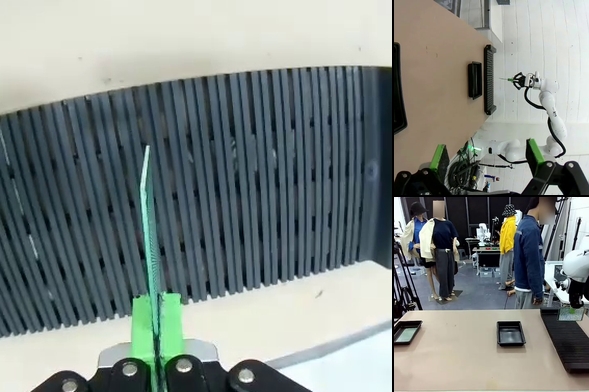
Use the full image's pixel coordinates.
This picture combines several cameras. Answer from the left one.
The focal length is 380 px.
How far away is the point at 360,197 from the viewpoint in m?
0.30

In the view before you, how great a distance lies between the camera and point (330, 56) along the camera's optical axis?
28.2 cm

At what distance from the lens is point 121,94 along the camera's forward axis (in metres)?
0.24

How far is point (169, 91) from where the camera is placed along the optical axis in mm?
247

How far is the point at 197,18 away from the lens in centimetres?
25.4

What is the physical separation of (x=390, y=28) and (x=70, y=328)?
396 mm

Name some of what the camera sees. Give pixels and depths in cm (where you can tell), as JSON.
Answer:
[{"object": "rack", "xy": [282, 174], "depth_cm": 27.9}, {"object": "BCB", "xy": [151, 225]}]

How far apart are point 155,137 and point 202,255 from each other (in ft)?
0.33

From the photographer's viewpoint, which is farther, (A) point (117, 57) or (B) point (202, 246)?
(B) point (202, 246)

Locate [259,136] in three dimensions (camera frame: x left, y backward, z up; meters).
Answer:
(-0.046, -0.268, 0.043)

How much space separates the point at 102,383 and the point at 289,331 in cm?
31.2

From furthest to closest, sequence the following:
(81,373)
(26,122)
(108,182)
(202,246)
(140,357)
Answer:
1. (81,373)
2. (202,246)
3. (108,182)
4. (26,122)
5. (140,357)

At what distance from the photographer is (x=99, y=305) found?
28.8cm

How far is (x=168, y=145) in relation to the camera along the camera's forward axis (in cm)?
26.2

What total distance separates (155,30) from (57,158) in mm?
114

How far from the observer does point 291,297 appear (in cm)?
35.2

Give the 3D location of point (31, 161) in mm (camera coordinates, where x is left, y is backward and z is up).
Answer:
(114, -244, 25)

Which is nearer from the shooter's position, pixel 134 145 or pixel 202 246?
pixel 134 145
